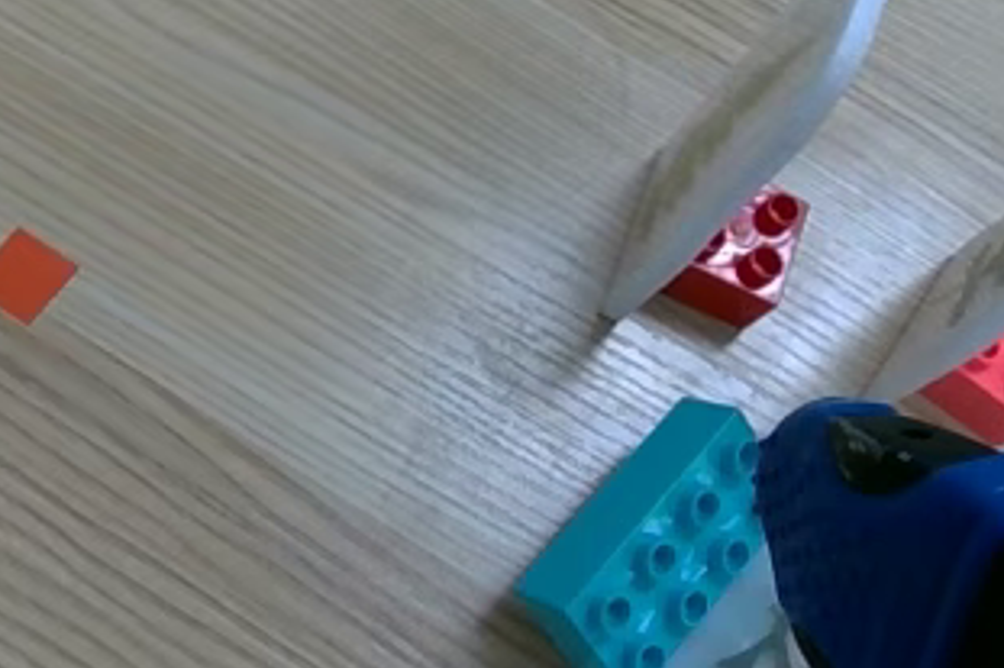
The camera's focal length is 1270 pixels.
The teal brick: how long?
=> 0.068 meters
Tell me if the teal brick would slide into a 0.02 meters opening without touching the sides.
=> Nope
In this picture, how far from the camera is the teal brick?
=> 0.284 meters
